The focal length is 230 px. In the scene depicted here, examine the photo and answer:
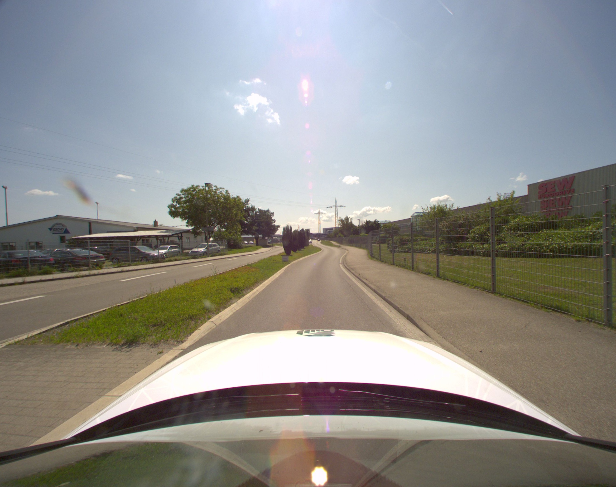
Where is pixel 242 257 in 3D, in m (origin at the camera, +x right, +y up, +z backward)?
(-7.36, -1.63, -24.18)

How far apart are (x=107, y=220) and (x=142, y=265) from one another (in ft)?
118

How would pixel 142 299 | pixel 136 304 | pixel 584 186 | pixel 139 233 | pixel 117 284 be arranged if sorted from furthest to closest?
1. pixel 584 186
2. pixel 139 233
3. pixel 117 284
4. pixel 142 299
5. pixel 136 304

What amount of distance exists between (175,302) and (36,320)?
99.4 inches

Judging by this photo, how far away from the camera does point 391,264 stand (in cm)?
1262

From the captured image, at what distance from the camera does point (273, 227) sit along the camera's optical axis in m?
63.2

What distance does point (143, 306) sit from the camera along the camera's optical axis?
5198 mm

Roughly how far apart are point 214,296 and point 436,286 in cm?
613

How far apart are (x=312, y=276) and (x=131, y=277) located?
29.0ft

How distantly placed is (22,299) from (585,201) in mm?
67358

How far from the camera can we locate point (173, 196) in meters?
36.2

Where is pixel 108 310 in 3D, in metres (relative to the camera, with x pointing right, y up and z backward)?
(-4.60, -1.51, -5.19)

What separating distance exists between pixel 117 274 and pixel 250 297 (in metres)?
11.6

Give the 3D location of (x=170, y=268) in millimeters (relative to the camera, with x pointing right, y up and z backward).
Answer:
(-9537, -1748, -15458)

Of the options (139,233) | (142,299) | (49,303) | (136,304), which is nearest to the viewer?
(136,304)

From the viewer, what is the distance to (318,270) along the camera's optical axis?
1248cm

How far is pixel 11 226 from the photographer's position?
1318 inches

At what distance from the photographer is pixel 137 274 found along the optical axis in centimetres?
1242

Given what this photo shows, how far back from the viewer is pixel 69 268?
1419cm

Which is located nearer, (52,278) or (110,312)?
(110,312)

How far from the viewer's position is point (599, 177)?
128 feet

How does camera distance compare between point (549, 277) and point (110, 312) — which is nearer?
point (110, 312)

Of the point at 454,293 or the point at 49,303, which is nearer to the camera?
the point at 454,293
